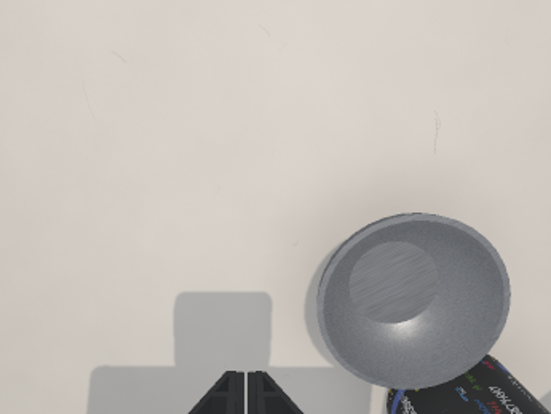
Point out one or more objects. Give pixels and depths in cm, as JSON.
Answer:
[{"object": "bowl", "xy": [412, 301], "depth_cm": 23.8}]

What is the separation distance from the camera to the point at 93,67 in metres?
0.21

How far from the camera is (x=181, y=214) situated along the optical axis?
0.23m

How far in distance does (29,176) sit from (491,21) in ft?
0.81

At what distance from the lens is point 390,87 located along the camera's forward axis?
21.8cm

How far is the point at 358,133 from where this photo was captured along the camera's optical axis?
222 mm

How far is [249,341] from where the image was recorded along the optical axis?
0.24 meters

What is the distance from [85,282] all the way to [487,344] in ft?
0.71

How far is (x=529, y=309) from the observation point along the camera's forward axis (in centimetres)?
24.6

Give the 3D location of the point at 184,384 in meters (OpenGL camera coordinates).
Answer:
(-0.057, -0.109, -0.247)

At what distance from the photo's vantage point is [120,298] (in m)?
0.23

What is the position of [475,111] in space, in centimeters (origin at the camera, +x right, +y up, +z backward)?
(9.9, 4.8, -22.2)

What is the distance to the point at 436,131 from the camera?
22.4 centimetres
